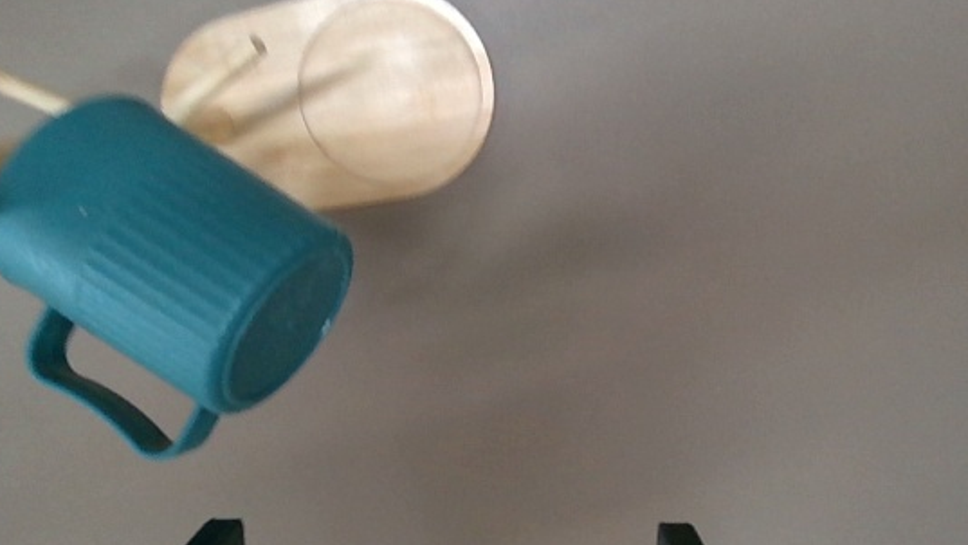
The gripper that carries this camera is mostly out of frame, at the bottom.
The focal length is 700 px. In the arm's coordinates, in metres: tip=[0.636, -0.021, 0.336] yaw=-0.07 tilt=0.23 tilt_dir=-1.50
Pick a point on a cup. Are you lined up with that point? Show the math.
Cup: pixel (170, 255)
Where the gripper would land: (464, 206)
Error right in the image ≈ -0.091 m
Error up in the image ≈ 0.047 m, ignoring height (the point only appears below the landing spot because of the viewpoint)
Image right, in the arm's axes = (cos(yaw), sin(yaw)) = (cos(-0.07), sin(-0.07)) = (0.998, -0.070)
Image up, in the arm's axes = (-sin(yaw), cos(yaw)) = (0.070, 0.998)
Move = error right × image right + error up × image up = -0.091 × (0.998, -0.070) + 0.047 × (0.070, 0.998) = (-0.088, 0.053) m
Goal = tip + move = (0.636, -0.021) + (-0.088, 0.053) = (0.548, 0.032) m
Length of the move = √((-0.088)² + 0.053²) = 0.103 m
Lined up (within 0.02 m)? 0.103 ≥ 0.02, so no
